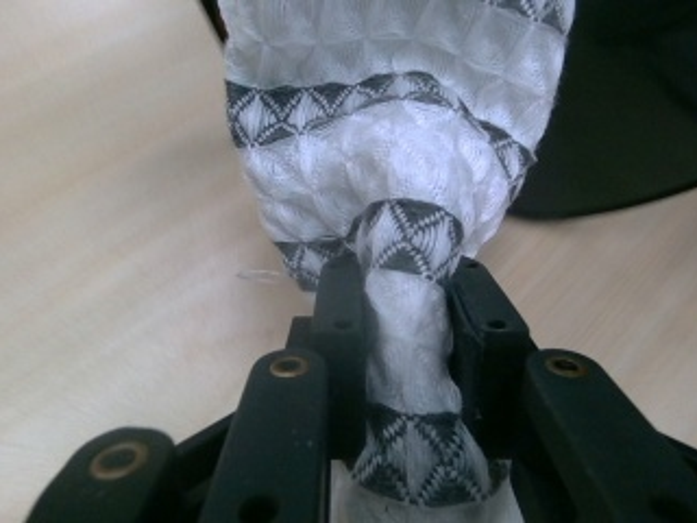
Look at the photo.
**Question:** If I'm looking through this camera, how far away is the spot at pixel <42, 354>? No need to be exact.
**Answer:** ~14 centimeters.

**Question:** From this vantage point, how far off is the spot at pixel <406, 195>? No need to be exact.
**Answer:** ~9 centimeters.

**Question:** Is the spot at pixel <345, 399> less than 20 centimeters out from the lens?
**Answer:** Yes.

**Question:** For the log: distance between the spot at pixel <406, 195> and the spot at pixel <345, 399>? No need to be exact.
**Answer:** ~4 centimeters.

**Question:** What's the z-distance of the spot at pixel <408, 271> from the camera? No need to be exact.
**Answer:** ~8 centimeters.

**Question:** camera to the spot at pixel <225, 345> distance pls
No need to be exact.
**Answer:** ~15 centimeters.

